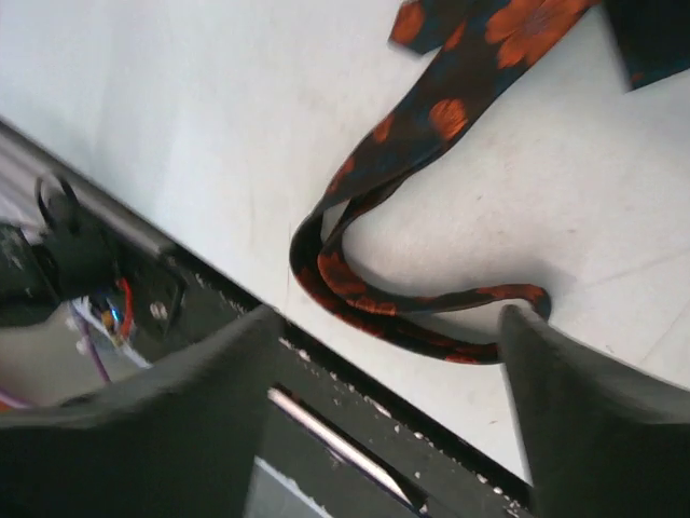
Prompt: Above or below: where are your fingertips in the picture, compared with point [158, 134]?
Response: Below.

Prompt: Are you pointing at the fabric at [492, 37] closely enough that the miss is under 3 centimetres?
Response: No.

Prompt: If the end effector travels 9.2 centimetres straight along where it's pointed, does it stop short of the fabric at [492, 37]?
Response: Yes.

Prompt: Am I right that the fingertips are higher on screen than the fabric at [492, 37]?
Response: No.

